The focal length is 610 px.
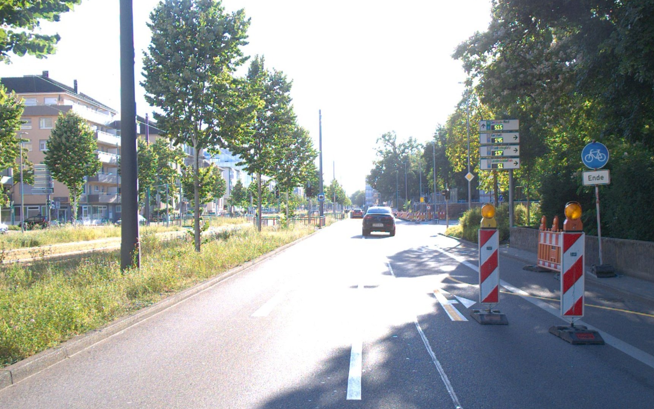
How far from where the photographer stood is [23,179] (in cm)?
6652

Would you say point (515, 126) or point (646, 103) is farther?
point (515, 126)

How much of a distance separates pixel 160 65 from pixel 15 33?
9124mm

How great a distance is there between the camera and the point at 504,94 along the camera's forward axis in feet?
73.5

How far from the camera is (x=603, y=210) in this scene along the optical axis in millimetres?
19747

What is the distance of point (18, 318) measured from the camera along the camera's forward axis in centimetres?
657

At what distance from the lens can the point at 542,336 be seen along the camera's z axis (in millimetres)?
7706

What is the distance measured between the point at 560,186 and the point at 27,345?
63.8 ft

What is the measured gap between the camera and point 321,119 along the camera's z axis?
5448 centimetres

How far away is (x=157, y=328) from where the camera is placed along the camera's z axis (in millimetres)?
8025

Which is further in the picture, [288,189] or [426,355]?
[288,189]

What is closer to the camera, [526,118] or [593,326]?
[593,326]

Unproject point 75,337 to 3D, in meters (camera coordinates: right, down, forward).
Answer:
(-2.79, 1.40, 6.87)

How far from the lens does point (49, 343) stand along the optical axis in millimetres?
6555

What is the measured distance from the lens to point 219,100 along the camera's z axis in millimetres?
16552

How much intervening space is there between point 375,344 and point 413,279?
22.5ft

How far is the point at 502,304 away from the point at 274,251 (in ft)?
38.8

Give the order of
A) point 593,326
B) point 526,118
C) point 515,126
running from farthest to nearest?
point 526,118, point 515,126, point 593,326

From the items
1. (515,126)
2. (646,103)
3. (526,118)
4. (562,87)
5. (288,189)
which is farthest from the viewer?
(288,189)

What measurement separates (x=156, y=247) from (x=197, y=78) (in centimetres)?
644

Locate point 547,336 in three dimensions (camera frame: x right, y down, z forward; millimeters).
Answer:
(2771, 1589, 7629)

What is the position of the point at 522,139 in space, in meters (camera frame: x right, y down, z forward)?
(9.64, -3.04, 30.01)

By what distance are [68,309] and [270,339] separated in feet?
7.78
